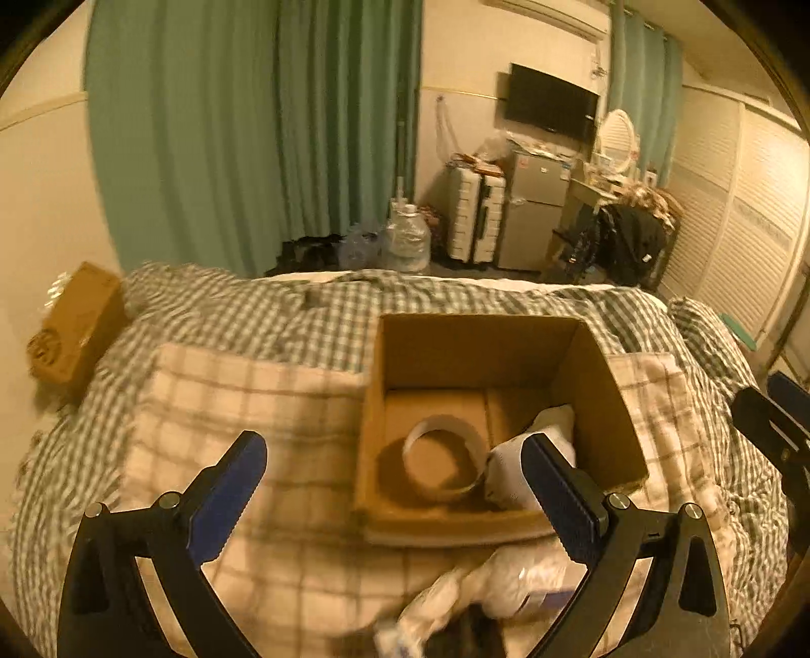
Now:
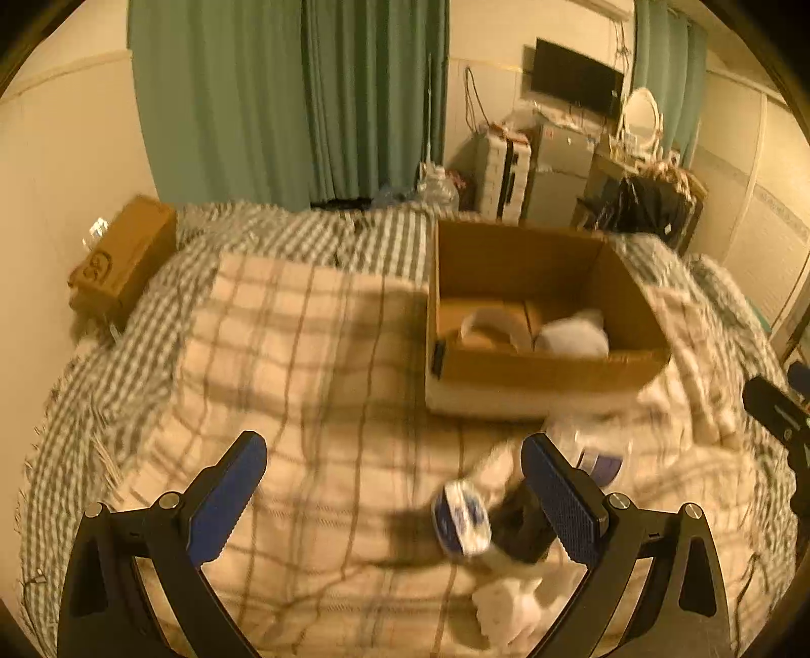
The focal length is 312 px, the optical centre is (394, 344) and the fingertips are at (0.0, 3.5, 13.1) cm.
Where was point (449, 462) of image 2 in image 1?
[392, 587]
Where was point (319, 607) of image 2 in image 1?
out of view
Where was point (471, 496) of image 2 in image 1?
[402, 644]
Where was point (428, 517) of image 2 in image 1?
[370, 638]
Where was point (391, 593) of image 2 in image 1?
out of view
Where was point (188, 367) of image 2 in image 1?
[133, 474]
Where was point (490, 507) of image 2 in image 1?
[431, 634]
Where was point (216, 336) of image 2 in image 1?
[157, 442]
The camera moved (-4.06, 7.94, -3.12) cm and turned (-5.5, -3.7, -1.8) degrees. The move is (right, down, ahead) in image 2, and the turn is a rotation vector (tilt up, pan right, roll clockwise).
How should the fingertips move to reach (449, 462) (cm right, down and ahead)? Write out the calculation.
Same point in image 1: (392, 587)
Lens distortion: too large to triangulate
Depth by eye ≈ 24.8 cm
Right of the camera ≈ 4.7 cm
Down from the camera ≈ 10.0 cm
Offset = (right, down, depth) - fingertips = (4.7, 10.0, 24.8) - (0.0, 3.5, 13.1) = (4.7, 6.5, 11.7) cm
If I closed now, would that point be between the fingertips? no
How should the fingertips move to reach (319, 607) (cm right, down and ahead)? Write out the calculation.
Same point in image 1: out of view, so can't triangulate
Depth by eye ≈ 16.1 cm
Right of the camera ≈ -5.4 cm
Down from the camera ≈ 19.1 cm
Offset = (right, down, depth) - fingertips = (-5.4, 19.1, 16.1) - (0.0, 3.5, 13.1) = (-5.4, 15.6, 3.0) cm
If I closed now, would that point be between the fingertips? no
